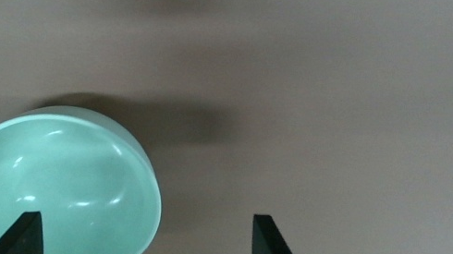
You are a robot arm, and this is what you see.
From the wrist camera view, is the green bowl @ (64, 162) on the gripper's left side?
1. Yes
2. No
1
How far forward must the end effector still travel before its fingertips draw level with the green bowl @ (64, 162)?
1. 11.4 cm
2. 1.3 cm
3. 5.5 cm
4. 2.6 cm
1
